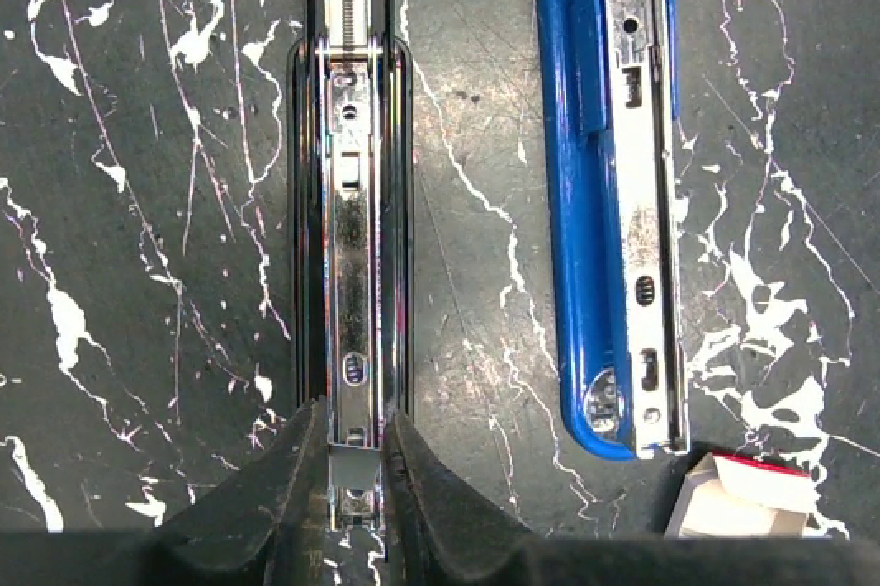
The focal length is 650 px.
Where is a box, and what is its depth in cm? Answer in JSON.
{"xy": [732, 496], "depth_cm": 21.7}
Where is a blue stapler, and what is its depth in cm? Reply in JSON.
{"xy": [608, 12], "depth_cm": 16.6}
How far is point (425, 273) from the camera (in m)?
0.21
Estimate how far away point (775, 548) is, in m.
0.03
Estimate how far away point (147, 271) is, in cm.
21.1
